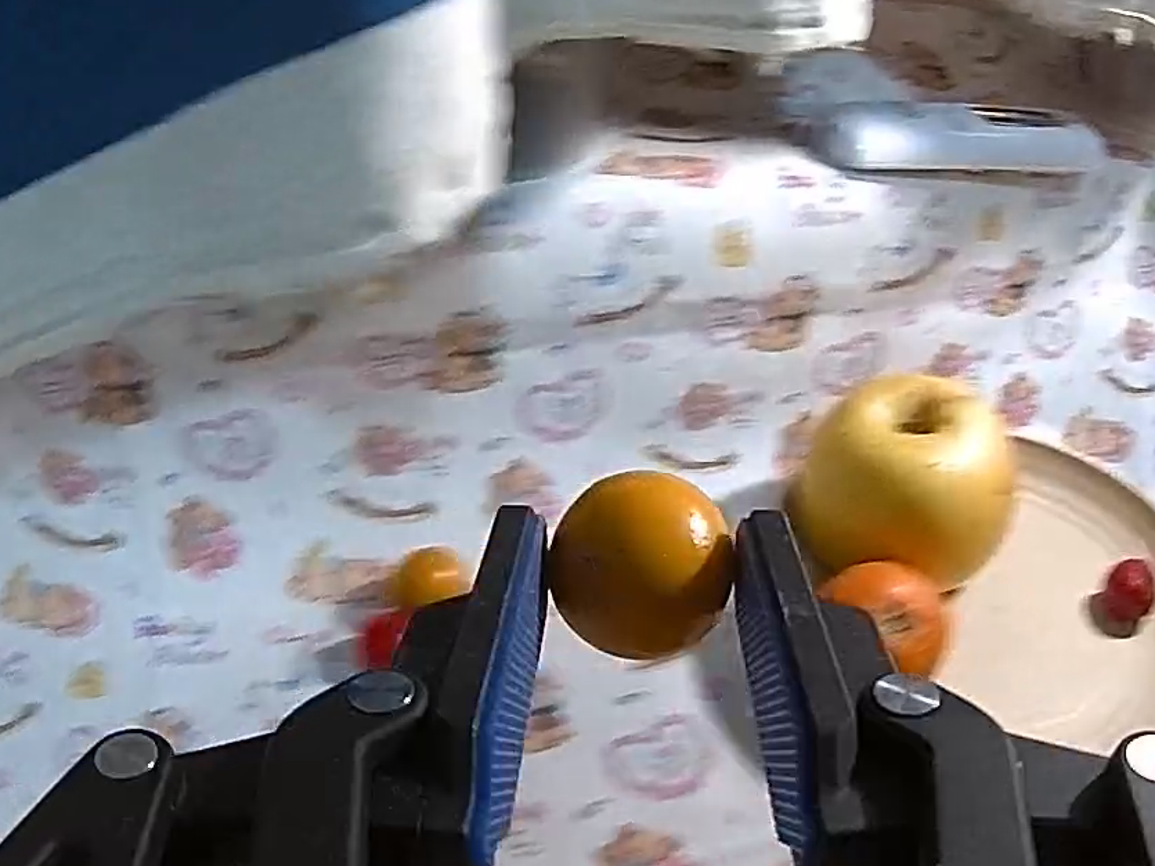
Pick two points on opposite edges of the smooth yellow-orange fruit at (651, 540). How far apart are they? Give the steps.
True size ≈ 2.8 cm
Endpoints: (601, 652), (680, 478)
Size in pixels = √((680 - 601)² + (652 - 478)²) = 191 px
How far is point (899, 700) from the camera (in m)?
0.072
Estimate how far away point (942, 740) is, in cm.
6.6
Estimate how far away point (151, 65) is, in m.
0.168
